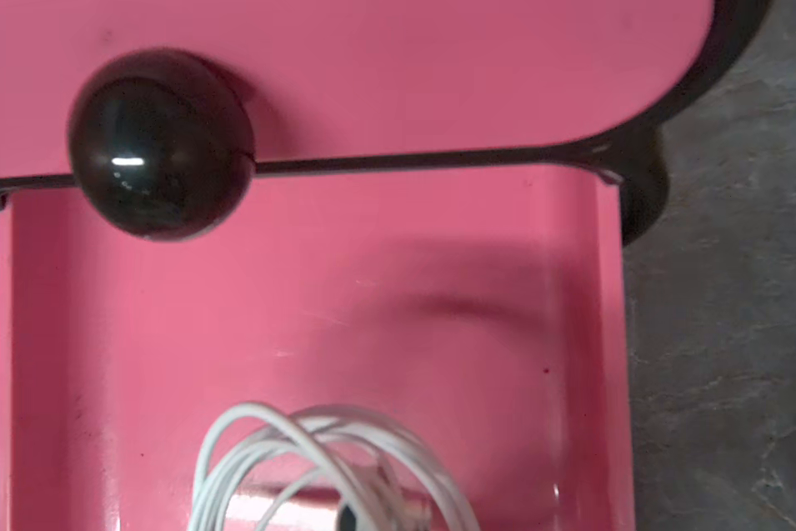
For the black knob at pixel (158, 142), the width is 29 mm.
